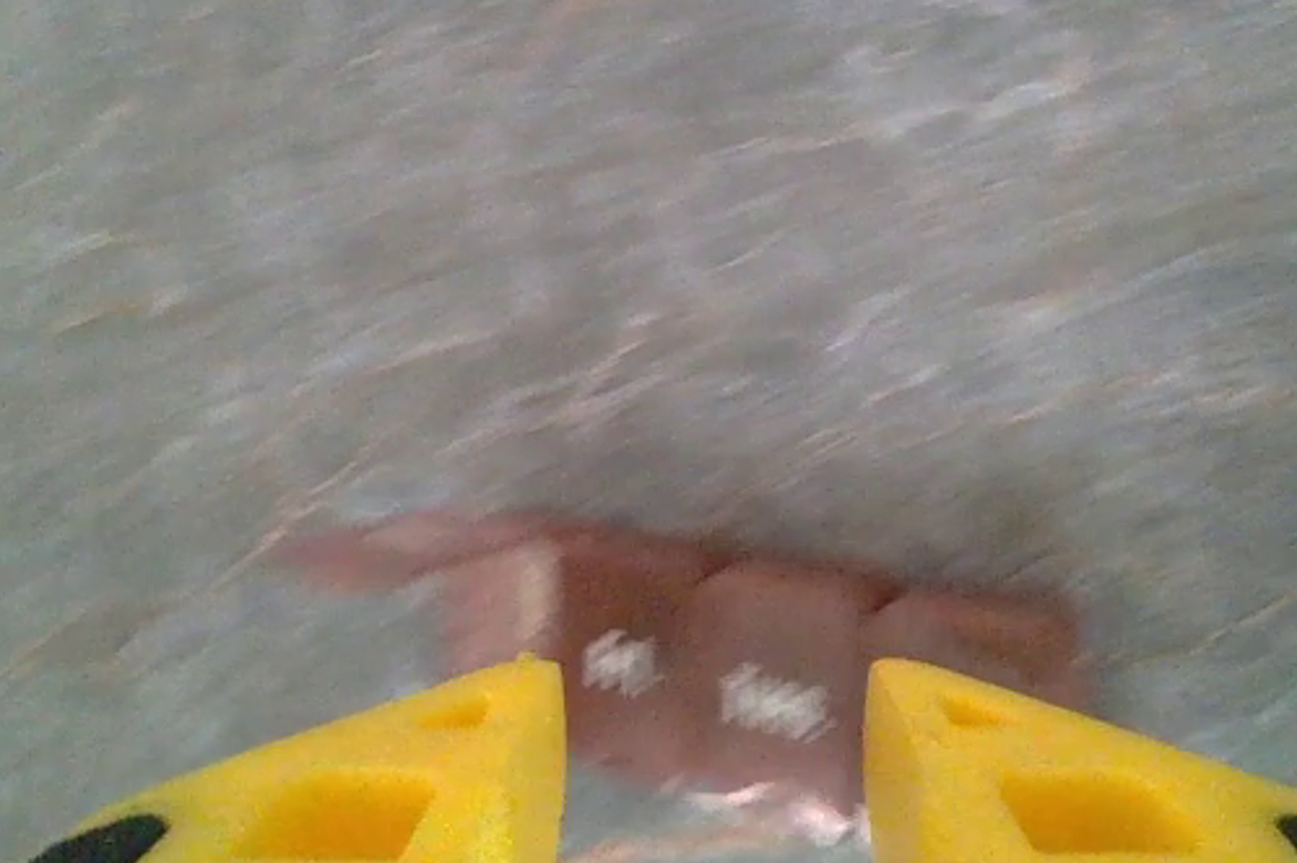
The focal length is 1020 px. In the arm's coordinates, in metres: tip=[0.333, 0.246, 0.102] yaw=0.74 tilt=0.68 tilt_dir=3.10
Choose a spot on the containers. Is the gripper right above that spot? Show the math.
Containers: pixel (729, 651)
Going straight down, the gripper lands at: (966, 543)
Gap right in the picture ≈ -0.032 m
Gap up in the picture ≈ -0.017 m
Picture right, in the arm's axes = (cos(yaw), sin(yaw)) = (cos(0.74), sin(0.74)) = (0.738, 0.674)
Picture up, in the arm's axes = (-sin(yaw), cos(yaw)) = (-0.674, 0.738)
Move = gap right × picture right + gap up × picture up = -0.032 × (0.738, 0.674) + (-0.017) × (-0.674, 0.738) = (-0.012, -0.034) m
Goal = tip + move = (0.333, 0.246) + (-0.012, -0.034) = (0.321, 0.212) m
Length of the move = √((-0.012)² + (-0.034)²) = 0.036 m
Lined up (within 0.02 m)? 0.036 ≥ 0.02, so no
